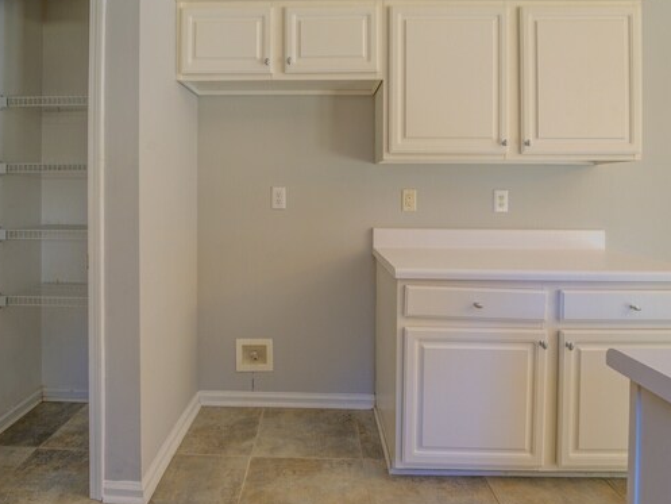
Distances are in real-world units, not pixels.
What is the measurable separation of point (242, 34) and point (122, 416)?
5.48 feet

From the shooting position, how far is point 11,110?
7.03ft

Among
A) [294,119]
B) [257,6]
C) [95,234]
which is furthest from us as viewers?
[294,119]

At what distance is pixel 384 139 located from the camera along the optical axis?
6.81 feet

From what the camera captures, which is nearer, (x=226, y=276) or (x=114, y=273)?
(x=114, y=273)

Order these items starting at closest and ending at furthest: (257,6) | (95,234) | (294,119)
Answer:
(95,234) < (257,6) < (294,119)

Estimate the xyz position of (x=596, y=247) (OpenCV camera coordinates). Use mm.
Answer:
(1317, -22, 2421)

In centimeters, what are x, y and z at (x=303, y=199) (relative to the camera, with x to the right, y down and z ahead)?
(-18, -28, 242)

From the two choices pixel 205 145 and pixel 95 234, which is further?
pixel 205 145

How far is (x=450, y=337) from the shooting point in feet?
5.87

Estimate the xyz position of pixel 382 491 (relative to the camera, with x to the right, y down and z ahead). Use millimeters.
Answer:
(178, 919, 1788)

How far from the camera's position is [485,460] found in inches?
72.0

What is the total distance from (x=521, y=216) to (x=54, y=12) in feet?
8.69

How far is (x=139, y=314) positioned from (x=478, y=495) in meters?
1.44

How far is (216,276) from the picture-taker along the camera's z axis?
243 cm

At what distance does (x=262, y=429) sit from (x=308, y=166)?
4.41ft

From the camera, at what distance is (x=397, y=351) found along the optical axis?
5.95ft

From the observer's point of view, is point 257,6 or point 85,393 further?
point 85,393

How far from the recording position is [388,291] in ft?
6.65

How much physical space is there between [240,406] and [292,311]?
0.59 m

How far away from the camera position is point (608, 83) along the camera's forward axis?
81.6 inches

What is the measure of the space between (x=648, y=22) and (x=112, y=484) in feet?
10.5

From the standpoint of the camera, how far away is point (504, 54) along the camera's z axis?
2.05 metres
